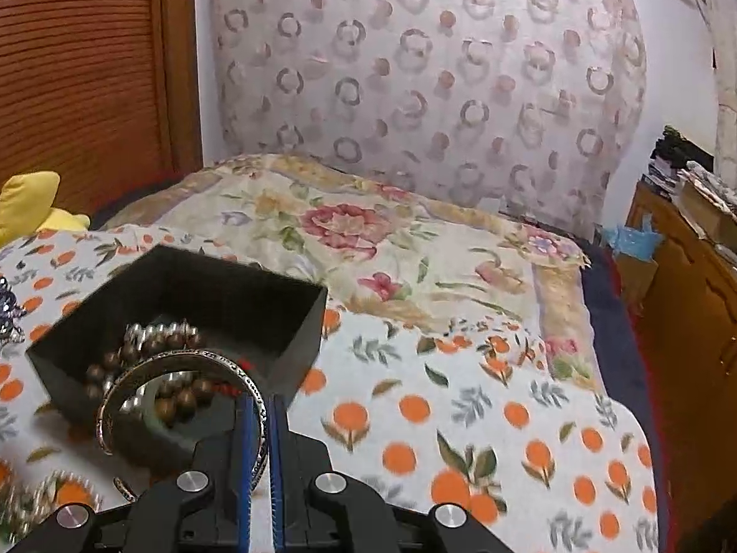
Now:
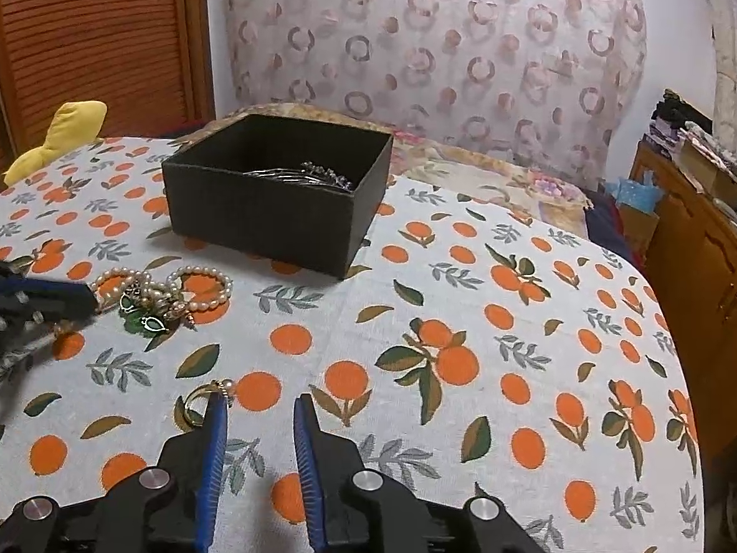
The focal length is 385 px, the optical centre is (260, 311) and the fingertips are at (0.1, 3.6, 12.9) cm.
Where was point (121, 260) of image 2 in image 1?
[6, 443]
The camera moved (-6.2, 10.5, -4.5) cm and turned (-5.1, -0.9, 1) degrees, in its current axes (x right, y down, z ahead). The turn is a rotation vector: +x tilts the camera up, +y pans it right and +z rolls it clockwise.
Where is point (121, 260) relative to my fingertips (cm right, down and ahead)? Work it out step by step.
In image 1: (6, 443)
Lens distortion: too large to triangulate
Estimated depth ~ 25.3 cm
Right of the camera ~ -9.6 cm
Down from the camera ~ -3.5 cm
From the fingertips = (right, down, depth) - fingertips = (-9.6, -3.5, 25.3) - (0.1, 3.6, 12.9) = (-9.7, -7.1, 12.4) cm
Between the fingers? no
